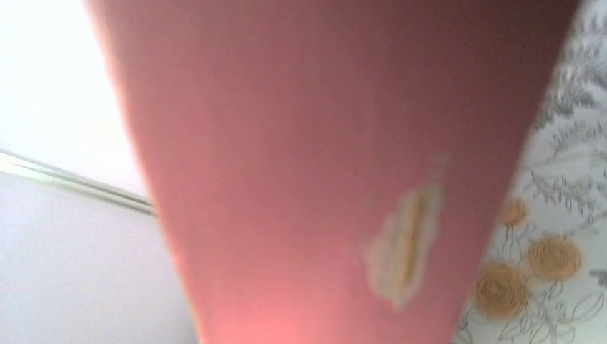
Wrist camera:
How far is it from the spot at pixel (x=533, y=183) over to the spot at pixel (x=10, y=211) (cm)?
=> Looks like 84.4 centimeters.
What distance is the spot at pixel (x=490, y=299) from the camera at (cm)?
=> About 20.7 centimeters from the camera.
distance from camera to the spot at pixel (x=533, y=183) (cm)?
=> 21.6 centimeters or so.
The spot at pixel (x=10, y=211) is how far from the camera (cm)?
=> The depth is 60.4 centimeters.
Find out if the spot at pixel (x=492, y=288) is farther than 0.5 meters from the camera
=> No
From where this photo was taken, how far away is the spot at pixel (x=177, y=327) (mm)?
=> Approximately 667 millimeters.
